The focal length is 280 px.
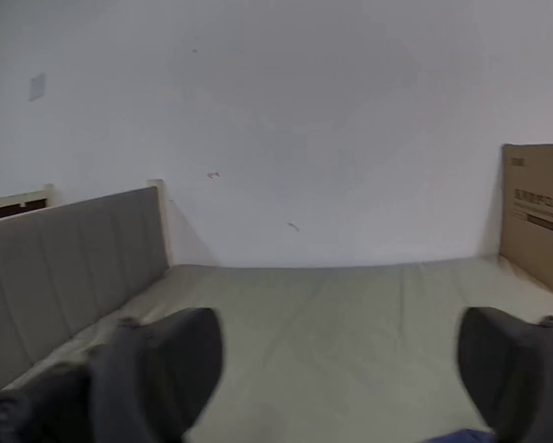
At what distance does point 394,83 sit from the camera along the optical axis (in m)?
0.94

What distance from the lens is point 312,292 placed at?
93.8 centimetres

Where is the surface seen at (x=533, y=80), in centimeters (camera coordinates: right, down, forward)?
(114.5, -61.7, 76.8)

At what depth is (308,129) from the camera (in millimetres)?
1051

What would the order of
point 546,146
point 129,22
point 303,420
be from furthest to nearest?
point 129,22
point 546,146
point 303,420

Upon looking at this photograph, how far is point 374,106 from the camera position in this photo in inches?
38.42

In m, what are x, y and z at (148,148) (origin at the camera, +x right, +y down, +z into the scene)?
(-0.609, -0.315, 1.207)

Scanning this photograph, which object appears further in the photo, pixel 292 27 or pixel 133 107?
pixel 133 107

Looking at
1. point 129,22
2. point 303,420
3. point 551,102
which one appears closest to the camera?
point 303,420

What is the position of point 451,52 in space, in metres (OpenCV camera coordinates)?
(0.697, -0.696, 0.844)

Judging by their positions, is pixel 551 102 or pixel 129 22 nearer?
pixel 551 102

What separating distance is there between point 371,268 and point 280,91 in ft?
2.63

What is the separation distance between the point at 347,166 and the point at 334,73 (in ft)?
1.24

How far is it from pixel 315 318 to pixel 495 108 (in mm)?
1105

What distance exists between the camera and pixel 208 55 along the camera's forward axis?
105.8 centimetres

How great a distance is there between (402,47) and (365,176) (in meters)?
0.56

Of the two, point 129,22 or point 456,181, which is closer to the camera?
point 456,181

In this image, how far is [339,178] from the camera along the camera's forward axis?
1072 millimetres

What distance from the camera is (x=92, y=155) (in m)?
1.29

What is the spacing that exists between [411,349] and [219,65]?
1217mm

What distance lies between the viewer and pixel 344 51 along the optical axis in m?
0.94

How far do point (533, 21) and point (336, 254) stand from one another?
1.50 m

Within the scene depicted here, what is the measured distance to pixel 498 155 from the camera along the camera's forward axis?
2.974ft
